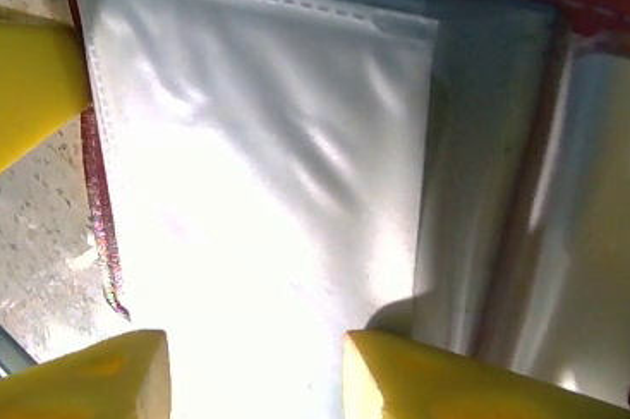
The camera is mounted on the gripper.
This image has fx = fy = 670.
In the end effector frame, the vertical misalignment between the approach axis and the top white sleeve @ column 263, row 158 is 0.028m up.
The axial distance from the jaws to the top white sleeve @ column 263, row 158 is 0.007m.
